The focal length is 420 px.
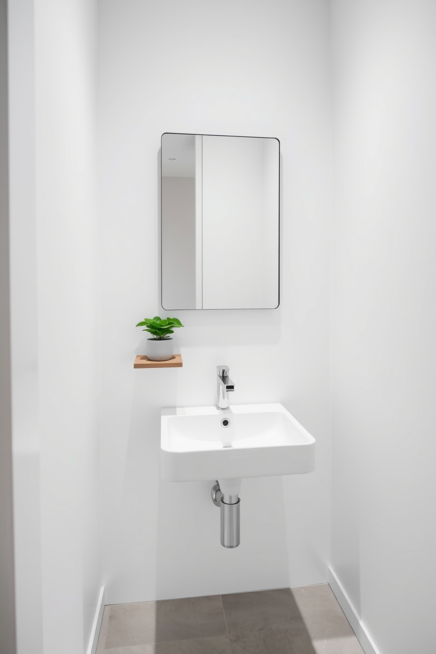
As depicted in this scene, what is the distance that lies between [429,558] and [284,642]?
2.47 feet

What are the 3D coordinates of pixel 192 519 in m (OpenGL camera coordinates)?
(-0.11, -0.82, -1.77)

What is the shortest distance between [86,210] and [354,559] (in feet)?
5.35

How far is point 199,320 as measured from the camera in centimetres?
173

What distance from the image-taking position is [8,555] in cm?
77

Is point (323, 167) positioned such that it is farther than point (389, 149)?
Yes

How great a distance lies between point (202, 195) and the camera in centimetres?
168

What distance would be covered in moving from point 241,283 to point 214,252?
17 centimetres

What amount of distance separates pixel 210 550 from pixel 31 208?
5.11 feet

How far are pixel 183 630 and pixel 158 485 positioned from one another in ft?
1.76

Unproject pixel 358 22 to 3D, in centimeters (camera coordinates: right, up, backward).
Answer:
(51, 110, -151)

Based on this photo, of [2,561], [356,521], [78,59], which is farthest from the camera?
[356,521]

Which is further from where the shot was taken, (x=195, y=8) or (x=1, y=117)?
(x=195, y=8)

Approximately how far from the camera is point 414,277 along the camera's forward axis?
47.6 inches

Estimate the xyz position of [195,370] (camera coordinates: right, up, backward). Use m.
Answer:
(-0.09, -0.18, -1.74)

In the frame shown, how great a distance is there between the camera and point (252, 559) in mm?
1816

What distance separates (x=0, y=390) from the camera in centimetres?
77

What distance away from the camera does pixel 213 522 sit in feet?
5.85

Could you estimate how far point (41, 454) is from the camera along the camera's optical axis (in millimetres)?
910

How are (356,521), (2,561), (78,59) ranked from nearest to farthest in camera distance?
1. (2,561)
2. (78,59)
3. (356,521)

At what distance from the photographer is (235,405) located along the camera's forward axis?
1.77 meters

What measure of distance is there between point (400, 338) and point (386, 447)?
1.21ft

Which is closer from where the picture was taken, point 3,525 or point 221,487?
point 3,525
